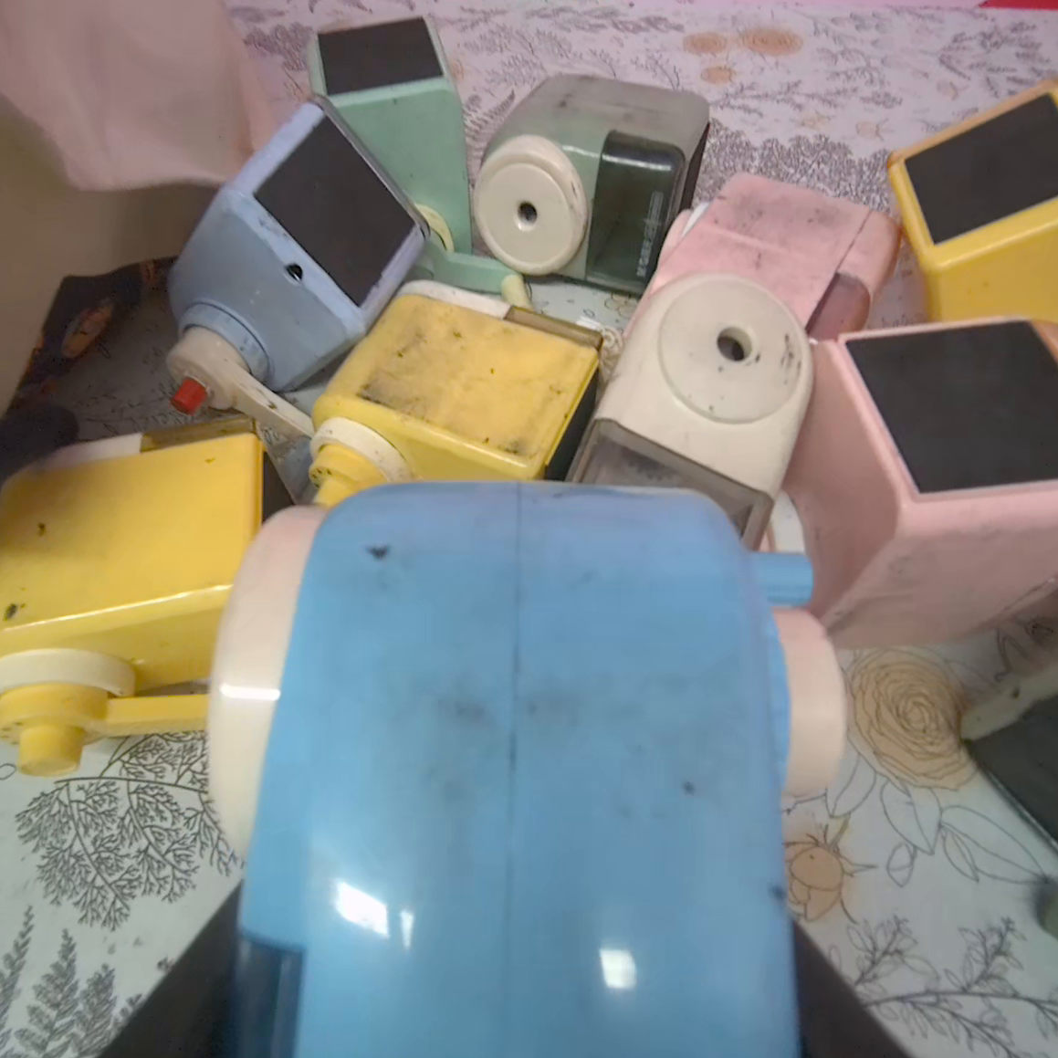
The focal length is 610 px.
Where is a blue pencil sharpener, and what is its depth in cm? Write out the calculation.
Pixel: (510, 738)
Endpoints: (261, 786), (780, 796)
Size in the image = √((780 − 261)² + (796 − 786)²) = 519 px
Physical size ≈ 5.2 cm
Distance = focal length × physical size ÷ size in the image = 610 × 5.2 ÷ 519 = 6.1 cm
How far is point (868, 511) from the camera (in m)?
0.143
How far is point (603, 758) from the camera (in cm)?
6.1
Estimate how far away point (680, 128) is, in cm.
23.5
